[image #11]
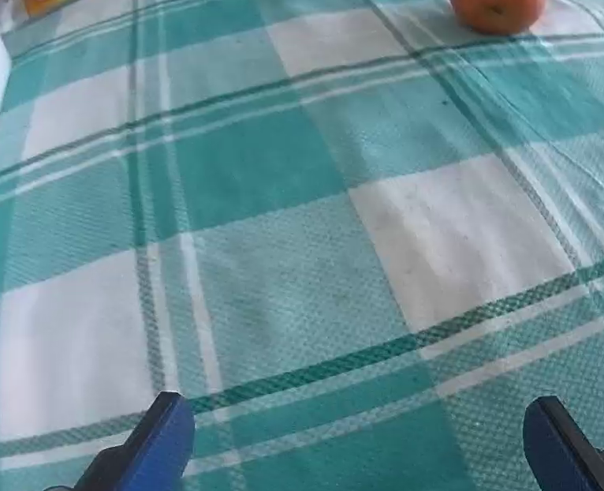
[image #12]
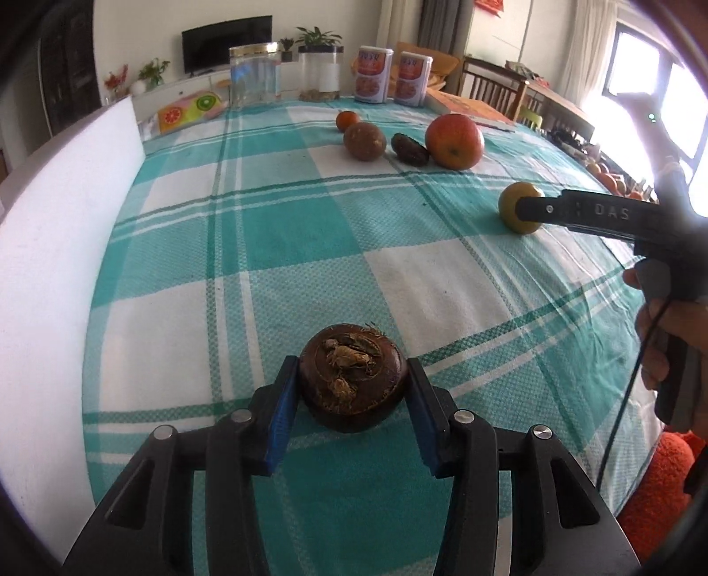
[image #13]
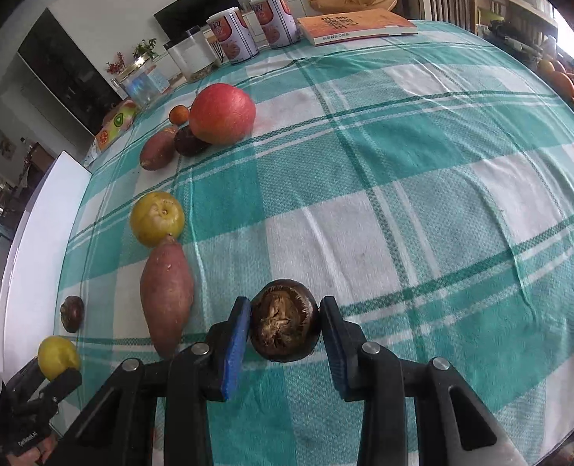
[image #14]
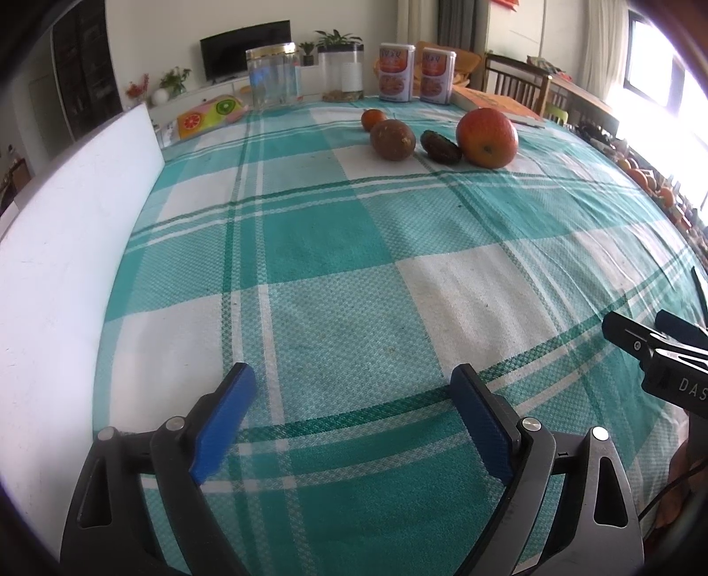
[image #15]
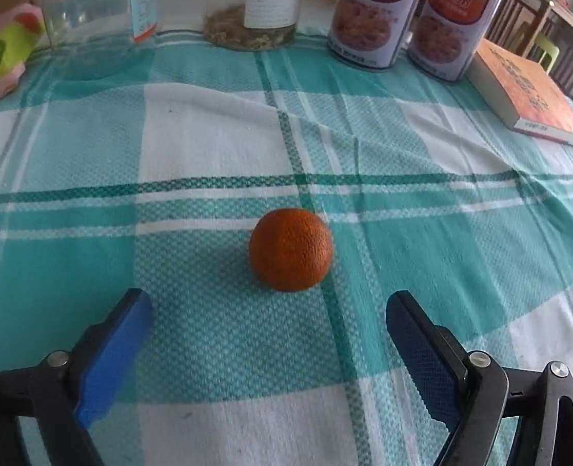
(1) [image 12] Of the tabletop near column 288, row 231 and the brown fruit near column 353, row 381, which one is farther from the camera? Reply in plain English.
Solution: The more distant is the tabletop.
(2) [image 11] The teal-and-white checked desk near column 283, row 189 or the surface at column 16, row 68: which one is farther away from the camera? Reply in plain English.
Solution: The surface at column 16, row 68 is further.
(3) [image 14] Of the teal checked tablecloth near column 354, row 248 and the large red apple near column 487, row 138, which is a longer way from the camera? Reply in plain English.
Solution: Probably the large red apple.
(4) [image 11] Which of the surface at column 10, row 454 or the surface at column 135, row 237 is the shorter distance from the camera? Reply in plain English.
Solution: Pretty sure it's the surface at column 10, row 454.
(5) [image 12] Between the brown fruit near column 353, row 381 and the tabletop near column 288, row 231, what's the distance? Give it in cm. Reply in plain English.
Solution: The distance is about 12.3 cm.
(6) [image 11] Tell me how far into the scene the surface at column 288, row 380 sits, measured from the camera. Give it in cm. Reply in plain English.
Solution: It's about 17.3 cm away.
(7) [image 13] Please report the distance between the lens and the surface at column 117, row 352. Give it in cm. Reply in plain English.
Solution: Looks like 16.1 cm.
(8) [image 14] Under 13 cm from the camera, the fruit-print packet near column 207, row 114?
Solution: No.
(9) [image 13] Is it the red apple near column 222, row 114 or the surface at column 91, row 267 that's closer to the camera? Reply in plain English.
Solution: Should be the red apple near column 222, row 114.
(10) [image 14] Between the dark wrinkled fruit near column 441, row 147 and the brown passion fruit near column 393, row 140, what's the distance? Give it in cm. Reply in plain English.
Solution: Roughly 5.4 cm.
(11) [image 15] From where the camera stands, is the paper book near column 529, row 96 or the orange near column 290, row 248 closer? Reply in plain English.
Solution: That would be the orange.
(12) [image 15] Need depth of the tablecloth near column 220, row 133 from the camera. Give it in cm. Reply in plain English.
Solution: The tablecloth near column 220, row 133 sits about 16.3 cm away.
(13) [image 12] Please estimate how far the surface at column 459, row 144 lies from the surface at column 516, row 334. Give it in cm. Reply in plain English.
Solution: Straight line: 20.4 cm.
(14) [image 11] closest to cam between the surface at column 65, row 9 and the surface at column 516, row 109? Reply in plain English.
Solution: The surface at column 516, row 109 is closer to the camera.
